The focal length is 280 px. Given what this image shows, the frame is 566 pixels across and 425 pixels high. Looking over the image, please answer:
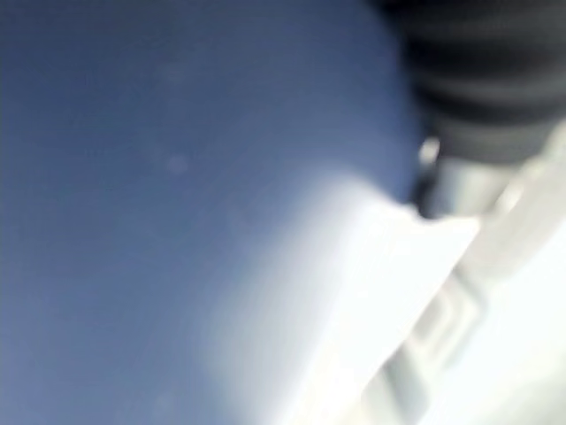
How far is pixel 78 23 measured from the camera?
2.86 inches

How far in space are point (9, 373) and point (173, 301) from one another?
60mm

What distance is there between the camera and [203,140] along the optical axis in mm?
96

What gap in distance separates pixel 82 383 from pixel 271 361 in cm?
8.2

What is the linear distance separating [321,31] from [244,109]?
3.8cm

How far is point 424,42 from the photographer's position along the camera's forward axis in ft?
0.33

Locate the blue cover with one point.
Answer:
(158, 176)

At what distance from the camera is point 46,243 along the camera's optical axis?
0.290ft

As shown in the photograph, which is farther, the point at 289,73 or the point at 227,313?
the point at 227,313

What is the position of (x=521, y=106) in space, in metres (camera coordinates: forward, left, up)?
(0.095, -0.080, 0.042)

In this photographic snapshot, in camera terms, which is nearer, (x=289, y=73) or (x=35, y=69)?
(x=35, y=69)

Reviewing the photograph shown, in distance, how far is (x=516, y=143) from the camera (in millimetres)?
109

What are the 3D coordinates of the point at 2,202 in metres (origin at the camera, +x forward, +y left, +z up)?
(0.080, 0.083, 0.008)

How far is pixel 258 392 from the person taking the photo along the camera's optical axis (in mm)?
149

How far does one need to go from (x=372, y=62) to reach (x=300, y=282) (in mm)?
100

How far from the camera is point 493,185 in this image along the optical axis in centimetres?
12.8

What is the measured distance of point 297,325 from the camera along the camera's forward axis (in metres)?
0.15

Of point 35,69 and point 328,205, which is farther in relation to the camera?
point 328,205
